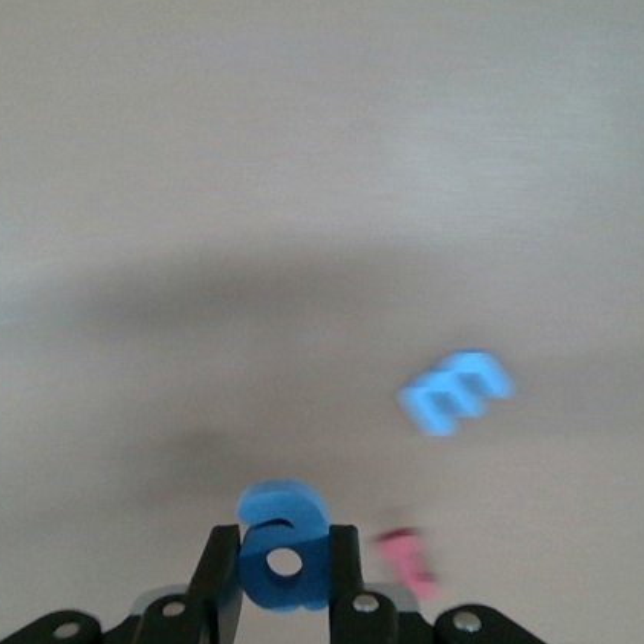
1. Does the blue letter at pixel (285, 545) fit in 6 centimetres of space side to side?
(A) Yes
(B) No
A
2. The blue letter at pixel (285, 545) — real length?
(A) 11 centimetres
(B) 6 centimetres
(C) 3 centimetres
C
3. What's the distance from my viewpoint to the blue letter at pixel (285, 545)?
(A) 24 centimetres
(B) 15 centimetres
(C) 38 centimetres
B
